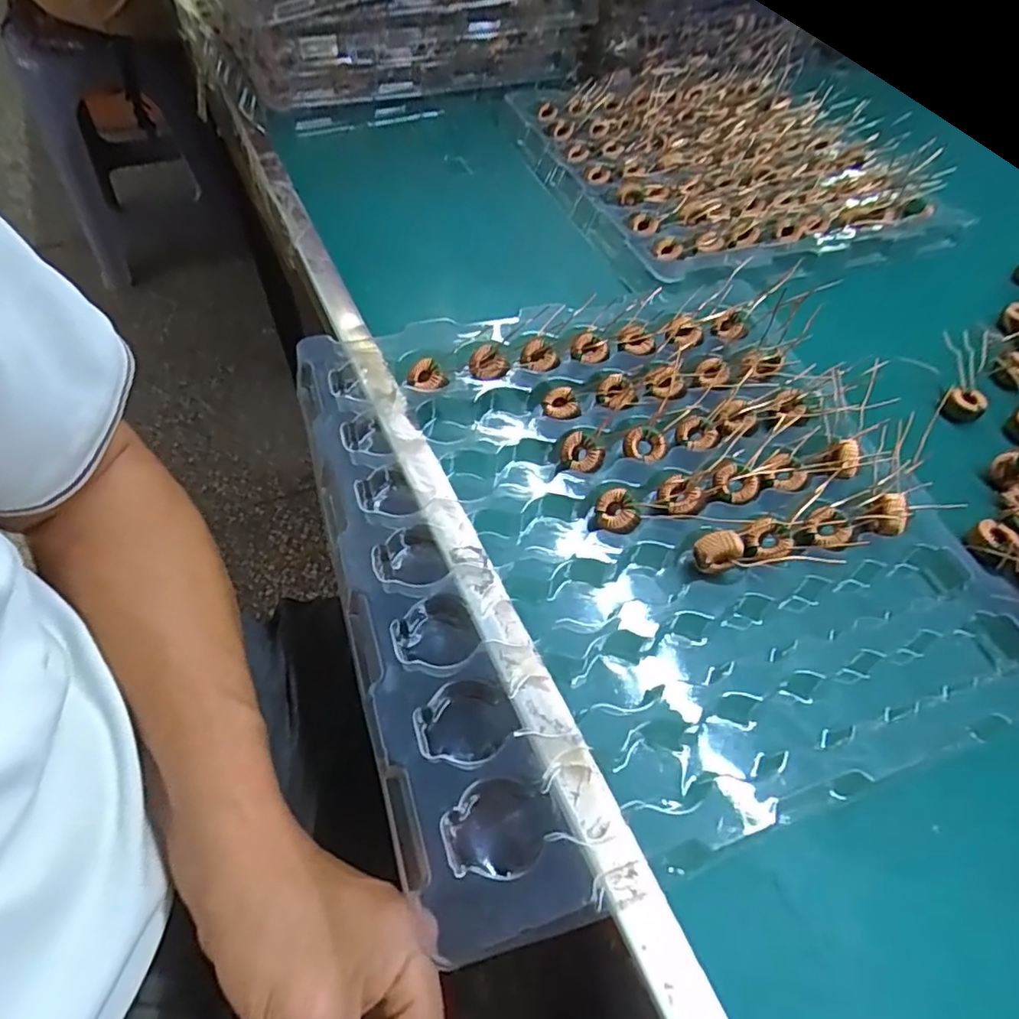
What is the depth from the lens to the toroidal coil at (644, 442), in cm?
31.5
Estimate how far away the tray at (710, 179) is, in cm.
52.2
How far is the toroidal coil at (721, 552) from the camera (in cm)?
28.1
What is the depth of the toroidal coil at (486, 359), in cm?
33.8
